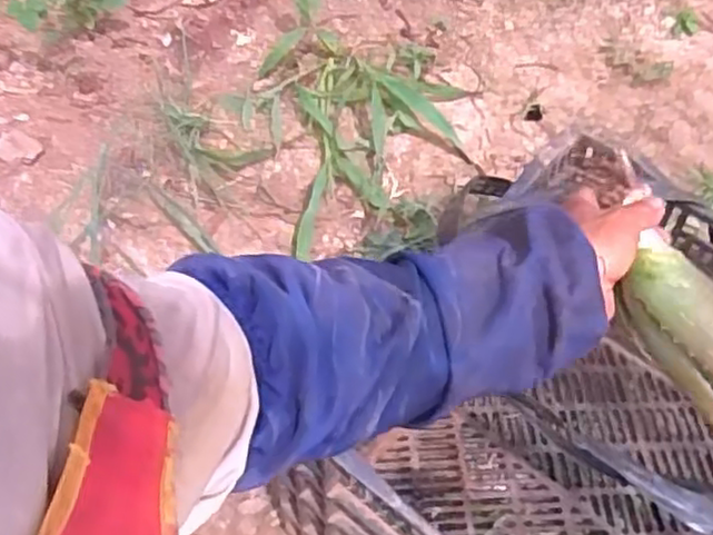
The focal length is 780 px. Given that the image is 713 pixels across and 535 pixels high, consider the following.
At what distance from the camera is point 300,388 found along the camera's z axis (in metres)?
0.38

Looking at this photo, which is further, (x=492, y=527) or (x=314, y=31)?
(x=314, y=31)

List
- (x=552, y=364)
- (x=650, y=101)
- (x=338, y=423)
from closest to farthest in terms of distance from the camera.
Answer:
(x=338, y=423)
(x=552, y=364)
(x=650, y=101)

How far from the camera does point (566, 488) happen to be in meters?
0.65

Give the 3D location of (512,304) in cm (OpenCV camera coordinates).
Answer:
(8.2, 1.9, 40.7)

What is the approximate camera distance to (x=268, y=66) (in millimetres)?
1070

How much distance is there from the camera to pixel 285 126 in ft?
3.21

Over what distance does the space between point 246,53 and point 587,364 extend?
659 mm

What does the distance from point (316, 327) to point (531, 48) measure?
76.0 cm

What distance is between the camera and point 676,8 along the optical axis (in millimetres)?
1038

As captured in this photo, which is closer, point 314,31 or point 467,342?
point 467,342

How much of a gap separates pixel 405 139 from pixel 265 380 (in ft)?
2.08

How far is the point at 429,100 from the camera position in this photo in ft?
3.17

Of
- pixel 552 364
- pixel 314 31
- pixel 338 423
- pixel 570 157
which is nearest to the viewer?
pixel 338 423

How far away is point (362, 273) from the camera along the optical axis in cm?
40.6

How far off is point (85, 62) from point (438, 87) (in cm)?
49.6

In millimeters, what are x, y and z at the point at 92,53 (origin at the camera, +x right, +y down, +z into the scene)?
(-372, -302, 1118)

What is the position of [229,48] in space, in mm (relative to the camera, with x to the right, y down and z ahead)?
(-180, -312, 1118)

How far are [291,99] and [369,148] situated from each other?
0.459 feet

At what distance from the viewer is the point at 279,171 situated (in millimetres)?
956

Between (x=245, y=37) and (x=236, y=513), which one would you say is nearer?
(x=236, y=513)

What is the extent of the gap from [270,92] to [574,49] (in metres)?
0.40

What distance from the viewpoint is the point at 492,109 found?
96.9cm
